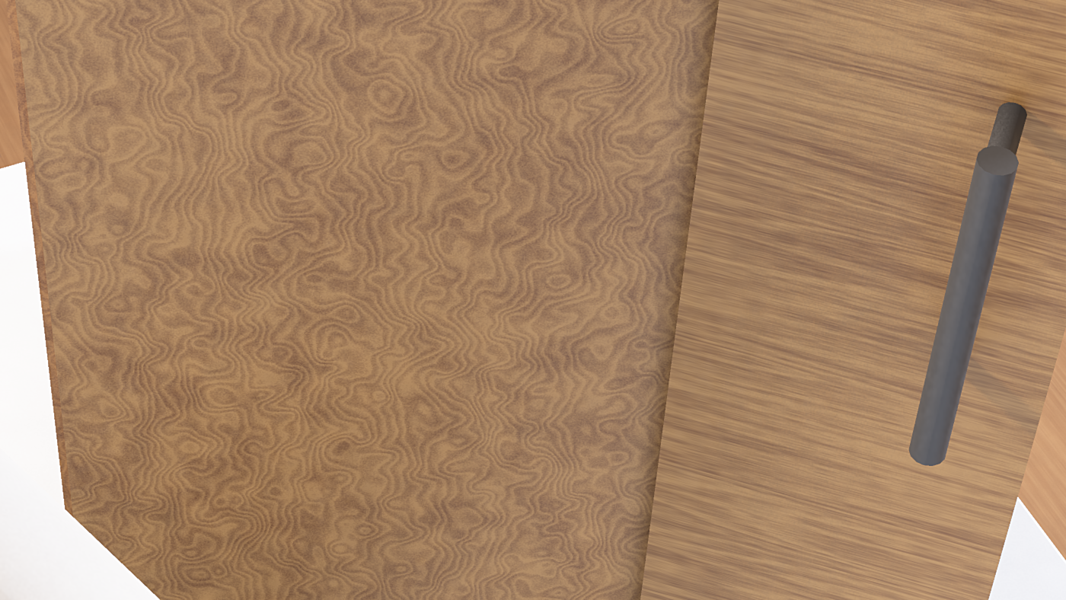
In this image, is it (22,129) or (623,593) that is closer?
(22,129)

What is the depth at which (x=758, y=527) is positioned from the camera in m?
0.914

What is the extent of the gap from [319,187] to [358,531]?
0.531ft

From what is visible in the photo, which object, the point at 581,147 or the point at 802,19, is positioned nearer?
the point at 802,19

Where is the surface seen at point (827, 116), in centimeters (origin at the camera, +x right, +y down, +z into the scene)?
(8.1, -5.1, 77.9)

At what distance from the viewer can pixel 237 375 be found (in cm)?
87.2

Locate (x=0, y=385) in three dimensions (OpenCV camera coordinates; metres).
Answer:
(-0.209, 0.034, 1.108)

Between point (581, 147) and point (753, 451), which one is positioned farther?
point (753, 451)

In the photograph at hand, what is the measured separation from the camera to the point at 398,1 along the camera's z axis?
763 millimetres

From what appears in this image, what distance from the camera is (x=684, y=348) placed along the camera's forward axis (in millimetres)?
864

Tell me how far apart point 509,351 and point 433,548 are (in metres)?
0.101

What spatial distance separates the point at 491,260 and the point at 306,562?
6.17 inches

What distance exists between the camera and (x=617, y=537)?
3.098ft

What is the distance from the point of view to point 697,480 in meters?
0.907

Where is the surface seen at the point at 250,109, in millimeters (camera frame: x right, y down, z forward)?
(-79, -53, 789)

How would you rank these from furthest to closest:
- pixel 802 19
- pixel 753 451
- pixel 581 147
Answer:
1. pixel 753 451
2. pixel 581 147
3. pixel 802 19

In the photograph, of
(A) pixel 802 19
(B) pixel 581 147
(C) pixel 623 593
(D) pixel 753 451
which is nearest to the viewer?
(A) pixel 802 19

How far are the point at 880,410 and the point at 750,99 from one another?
0.408ft

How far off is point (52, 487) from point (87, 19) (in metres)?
0.352

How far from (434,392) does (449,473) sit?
0.041 meters

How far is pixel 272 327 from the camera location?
0.857 m

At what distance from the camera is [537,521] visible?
0.935 metres

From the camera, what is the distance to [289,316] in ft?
2.800
